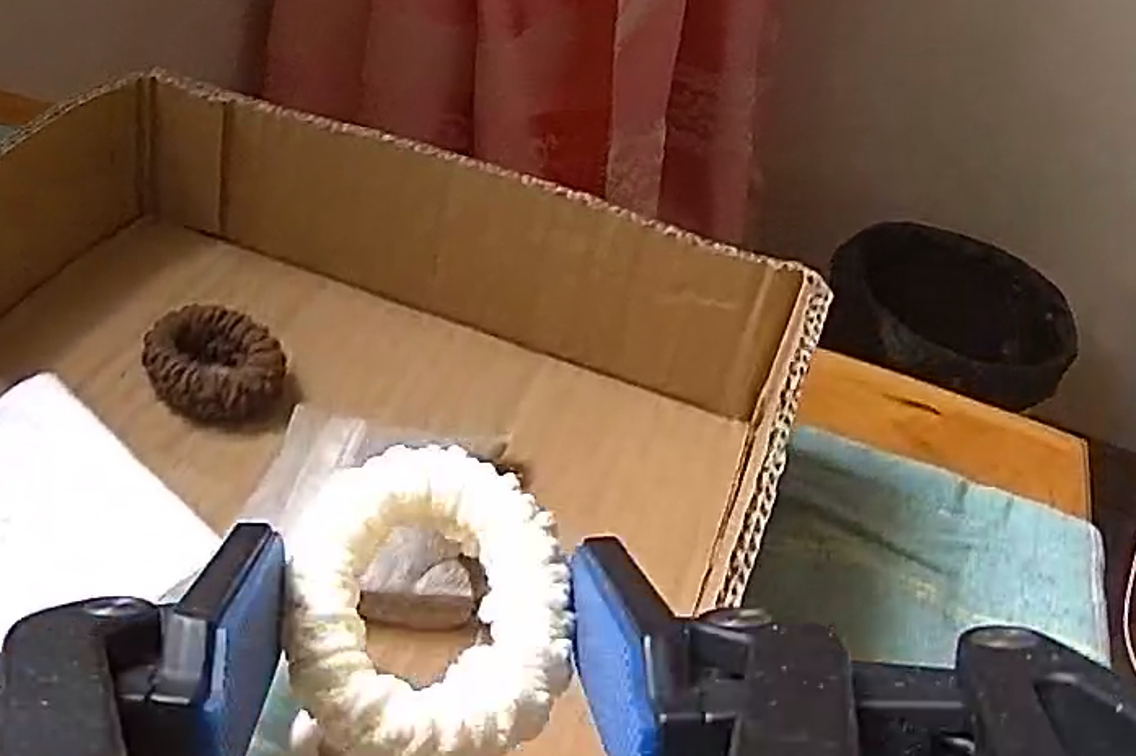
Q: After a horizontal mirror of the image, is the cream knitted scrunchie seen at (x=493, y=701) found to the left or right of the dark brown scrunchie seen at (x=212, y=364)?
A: left
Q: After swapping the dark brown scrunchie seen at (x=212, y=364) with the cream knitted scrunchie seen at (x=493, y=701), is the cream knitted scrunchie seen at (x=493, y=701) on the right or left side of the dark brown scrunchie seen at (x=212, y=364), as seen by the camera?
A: left
